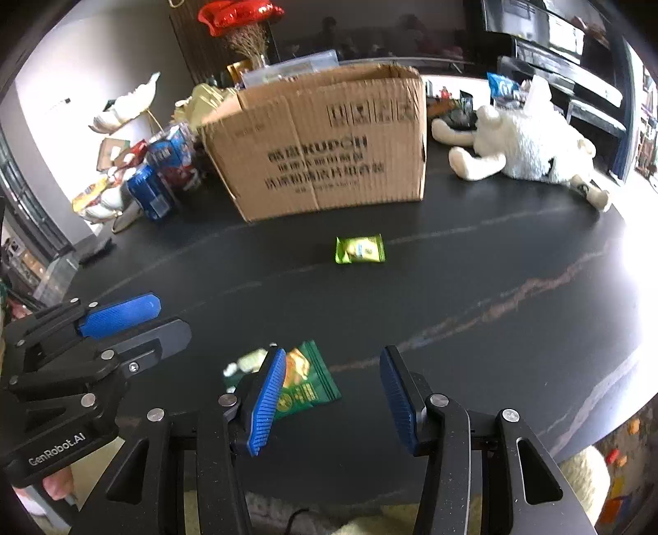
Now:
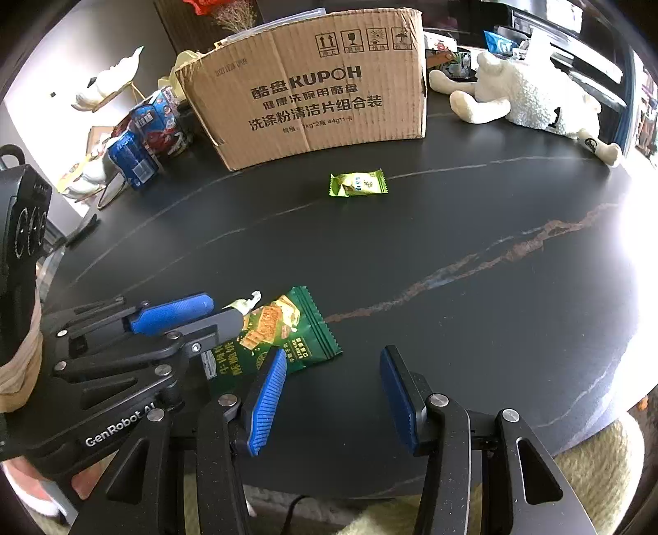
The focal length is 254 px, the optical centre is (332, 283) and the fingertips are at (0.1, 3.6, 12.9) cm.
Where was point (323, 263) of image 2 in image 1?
[328, 322]
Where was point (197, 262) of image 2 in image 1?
[217, 309]
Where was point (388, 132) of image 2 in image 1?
[389, 195]
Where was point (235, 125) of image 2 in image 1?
[252, 182]
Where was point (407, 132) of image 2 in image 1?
[407, 195]
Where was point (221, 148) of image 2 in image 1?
[238, 201]
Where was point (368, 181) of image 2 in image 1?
[369, 248]
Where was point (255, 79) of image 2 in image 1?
[271, 143]
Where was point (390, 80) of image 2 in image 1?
[394, 149]
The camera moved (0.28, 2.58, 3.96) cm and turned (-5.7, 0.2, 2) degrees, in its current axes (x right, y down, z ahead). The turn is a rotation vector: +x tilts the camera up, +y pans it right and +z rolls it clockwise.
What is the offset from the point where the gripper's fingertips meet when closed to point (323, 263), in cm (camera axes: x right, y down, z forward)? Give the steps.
Match in image 1: (328, 322)
Lens distortion: small
With the camera's turn undone = (328, 322) rotated by (5.7, -0.2, -2) degrees = (328, 297)
Parallax in y = 297 - 263 = 34 px
Pixels from centre = 297 - 283 = 14 px
Depth = (focal length · move down - pixels from centre · move ahead) / parallax = (254 · 2.58 - 14 · 3.96) / 34 = (655.32 - 55.44) / 34 = 599.88 / 34 = 17.6 cm
Right of the camera = (x - centre x) · depth / focal length = (323 - 332) · 17.6 / 254 = -0.6 cm
Down from the camera = (y - centre y) · depth / focal length = (263 - 283) · 17.6 / 254 = -1.4 cm
From the fingertips = (right, down, depth) - fingertips = (-0.6, -1.4, 17.6) - (0.1, 3.6, 12.9) = (-0.7, -5.0, 4.7) cm
If I closed now, would that point be between the fingertips? no
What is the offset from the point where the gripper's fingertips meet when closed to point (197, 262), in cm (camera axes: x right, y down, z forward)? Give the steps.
Match in image 1: (217, 309)
Lens distortion: too large to triangulate
Depth ≈ 20.7 cm
Right of the camera ≈ -12.3 cm
Down from the camera ≈ -1.9 cm
From the fingertips = (right, down, depth) - fingertips = (-12.3, -1.9, 20.7) - (0.1, 3.6, 12.9) = (-12.4, -5.5, 7.8) cm
If I closed now, would that point be between the fingertips? no
